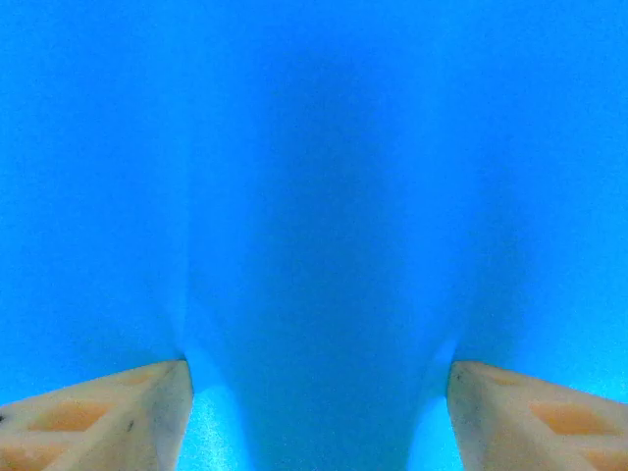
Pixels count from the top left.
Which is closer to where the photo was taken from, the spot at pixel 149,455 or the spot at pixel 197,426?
the spot at pixel 149,455
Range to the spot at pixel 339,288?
roughly 8.3 cm
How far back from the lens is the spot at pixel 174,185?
roughly 7.4 cm
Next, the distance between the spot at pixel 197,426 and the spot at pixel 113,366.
roughly 2.6 cm
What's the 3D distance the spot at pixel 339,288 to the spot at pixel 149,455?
roughly 4.9 cm
